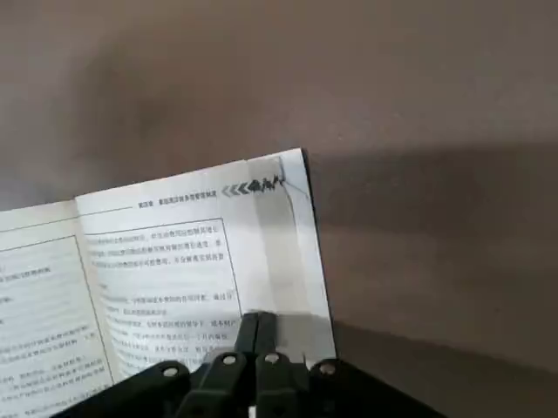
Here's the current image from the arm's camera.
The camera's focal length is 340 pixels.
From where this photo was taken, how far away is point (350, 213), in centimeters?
13.6 cm from the camera.
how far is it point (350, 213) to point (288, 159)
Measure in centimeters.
The distance is about 3.5 cm.
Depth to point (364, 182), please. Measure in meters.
Looks like 0.130 m.
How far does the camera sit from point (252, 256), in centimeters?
I'd say 15.5 cm.
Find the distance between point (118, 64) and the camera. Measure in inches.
Point (118, 64) sits about 8.8 in away.
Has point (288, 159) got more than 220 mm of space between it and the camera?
No
